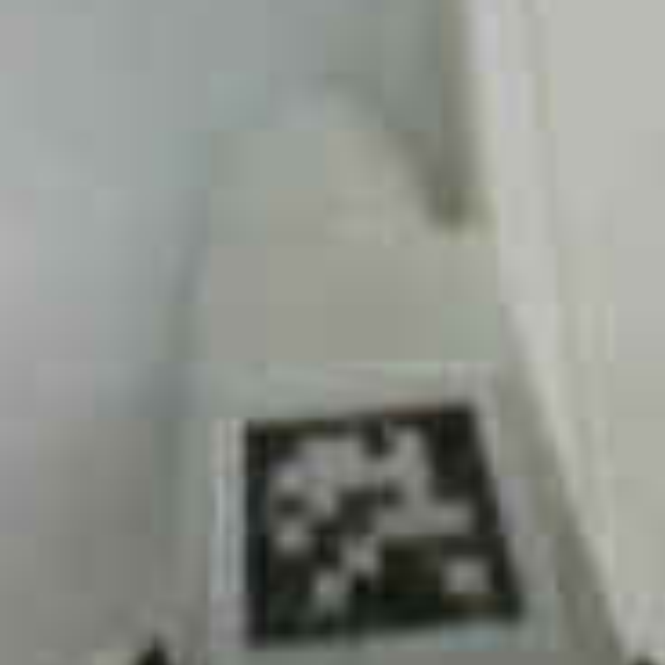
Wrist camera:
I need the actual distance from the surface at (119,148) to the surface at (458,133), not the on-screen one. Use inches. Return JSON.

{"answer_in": 1.7}

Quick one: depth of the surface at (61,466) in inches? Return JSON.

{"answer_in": 5.4}

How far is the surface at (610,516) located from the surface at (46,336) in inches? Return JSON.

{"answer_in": 2.8}

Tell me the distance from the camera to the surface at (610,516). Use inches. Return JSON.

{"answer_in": 5.6}

